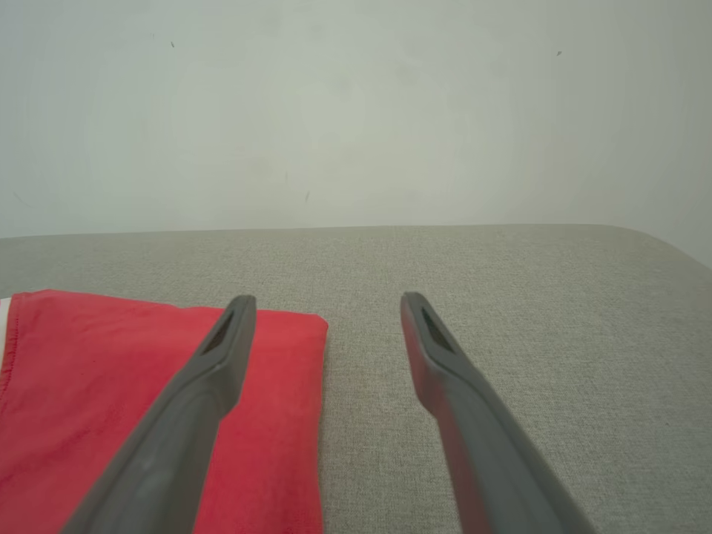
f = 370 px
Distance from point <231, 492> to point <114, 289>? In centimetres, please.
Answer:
Just about 26.5 cm.
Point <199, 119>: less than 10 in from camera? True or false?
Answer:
False
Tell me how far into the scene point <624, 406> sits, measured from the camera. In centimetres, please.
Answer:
Maybe 21.2 cm.
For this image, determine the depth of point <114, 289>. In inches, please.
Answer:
Point <114, 289> sits about 13.3 in away.
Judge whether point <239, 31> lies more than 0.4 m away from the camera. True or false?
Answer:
True
